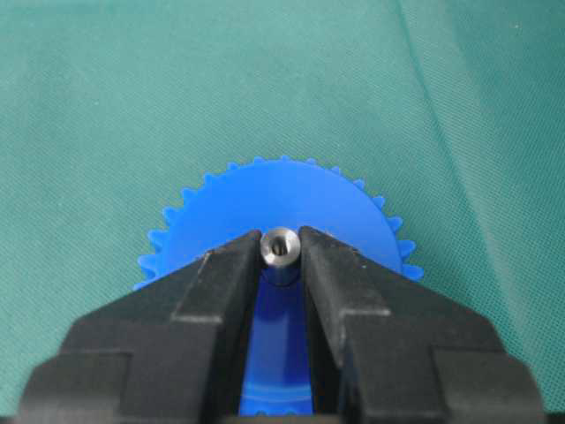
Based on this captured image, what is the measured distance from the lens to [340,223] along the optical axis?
17.5cm

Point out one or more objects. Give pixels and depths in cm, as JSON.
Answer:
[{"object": "gear", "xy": [282, 222], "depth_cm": 17.5}]

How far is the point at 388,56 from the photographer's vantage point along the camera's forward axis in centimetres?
24.2

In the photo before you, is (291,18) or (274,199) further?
(291,18)

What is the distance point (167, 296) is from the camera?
9.8 centimetres

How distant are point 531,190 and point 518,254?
27 millimetres

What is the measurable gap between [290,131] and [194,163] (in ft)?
0.131

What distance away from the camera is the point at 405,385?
0.074m

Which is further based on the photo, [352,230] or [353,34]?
[353,34]

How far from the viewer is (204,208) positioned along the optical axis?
0.578 feet

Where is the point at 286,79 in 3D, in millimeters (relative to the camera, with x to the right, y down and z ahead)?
(3, -58, 237)

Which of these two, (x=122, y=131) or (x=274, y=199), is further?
(x=122, y=131)

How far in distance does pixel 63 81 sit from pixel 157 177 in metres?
0.061

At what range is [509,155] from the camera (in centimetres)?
22.1

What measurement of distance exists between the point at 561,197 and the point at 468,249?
0.139 ft

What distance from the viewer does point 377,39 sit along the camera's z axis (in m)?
0.246

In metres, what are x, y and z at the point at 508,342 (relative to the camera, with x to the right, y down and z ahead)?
(0.078, 0.042, 0.195)

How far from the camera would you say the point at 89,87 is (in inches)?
9.25
